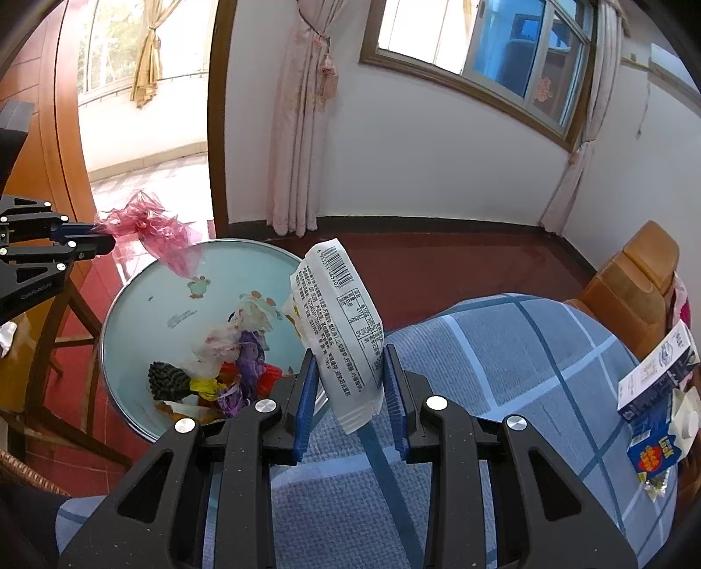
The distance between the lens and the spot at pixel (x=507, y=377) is 193 mm.
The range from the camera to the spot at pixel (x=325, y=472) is 126 mm.
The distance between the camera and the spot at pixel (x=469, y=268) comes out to 1437 mm.
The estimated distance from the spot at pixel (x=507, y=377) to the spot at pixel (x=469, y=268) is 1377 mm.
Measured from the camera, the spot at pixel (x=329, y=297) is 121 mm away.
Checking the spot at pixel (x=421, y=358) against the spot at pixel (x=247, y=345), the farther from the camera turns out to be the spot at pixel (x=247, y=345).
